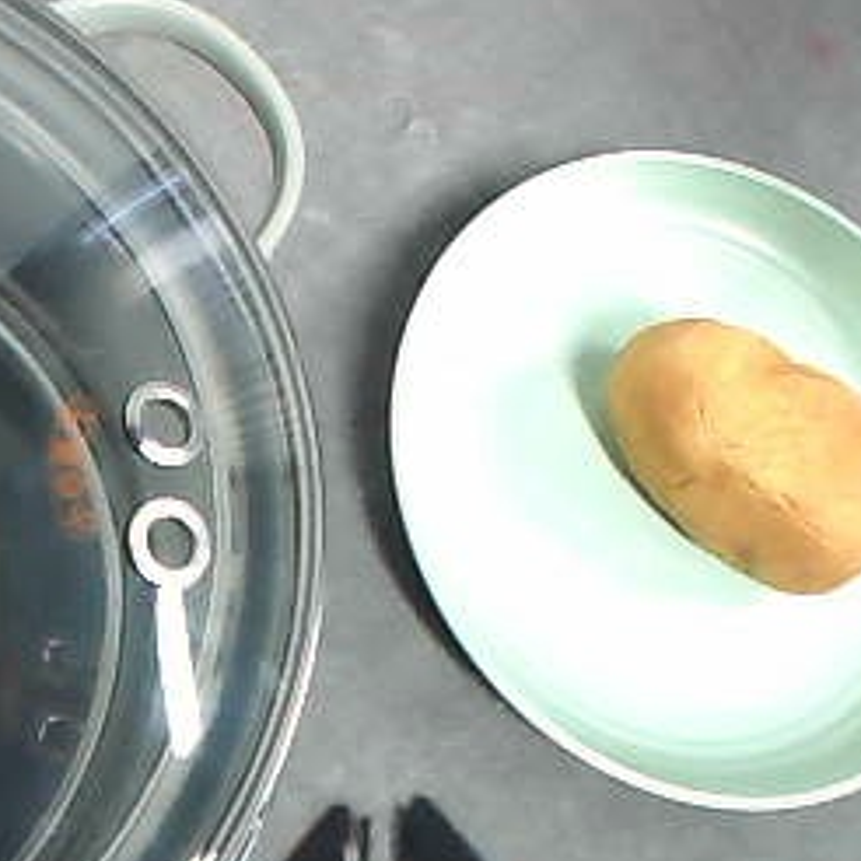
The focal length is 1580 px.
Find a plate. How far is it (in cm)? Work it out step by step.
Pixel: (719, 691)
Edge pixels: (701, 159), (701, 803)
Span in the image = 803 - 159 = 644 px
Real span ≈ 20.3 cm
Distance = focal length × real span / span in the image = 1580 × 20.3 / 644 = 49.8 cm
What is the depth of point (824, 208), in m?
0.515
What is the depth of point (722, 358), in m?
0.456
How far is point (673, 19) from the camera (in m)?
0.553
